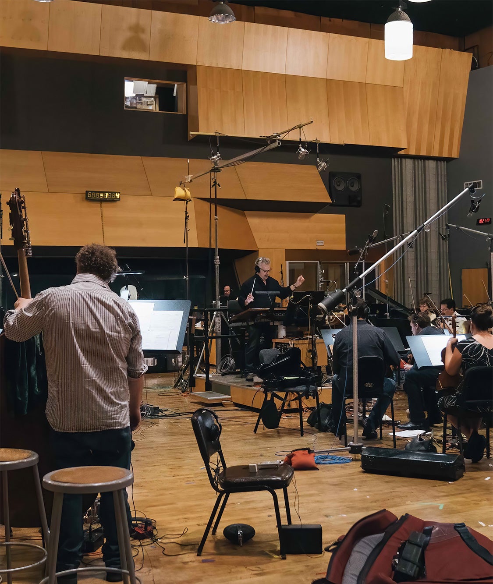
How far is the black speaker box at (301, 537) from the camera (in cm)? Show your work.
Edges: (280, 539), (322, 539)
Physical span parallel to the image plane ~ 21.2 cm
Span in the image = 322 - 280 = 42 px
Focal length ~ 630 px
Distance = focal length * physical span / span in the image = 630 * 21.2 / 42 = 318.0 cm
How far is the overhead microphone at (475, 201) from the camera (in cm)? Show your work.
Edges: (474, 190), (467, 215)
Physical span parallel to the image plane ~ 25.5 cm
Span in the image = sqrt((474 - 467)**2 + (215 - 190)**2) = 26 px
Distance = focal length * physical span / span in the image = 630 * 25.5 / 26 = 617.9 cm
